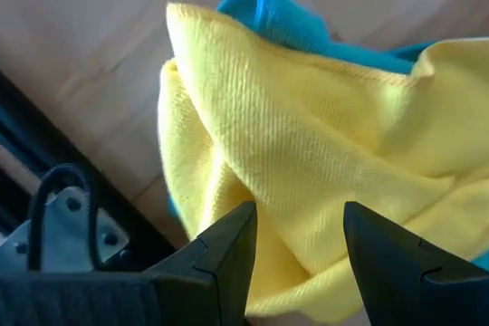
how to center the jaws on the yellow towel located at (x=300, y=131)? left or right, up or down, how much
Give it in centimetres. No need to be exact.
Answer:
0 left; 3 up
What is the distance that the fingertips are from the blue towel located at (x=276, y=18) in centimetres? No need to be exact. Digits only.
Answer:
9
Report the depth value at the yellow towel located at (x=300, y=131). Give it in centimetres. No need to be exact. Digits only.
Answer:
13
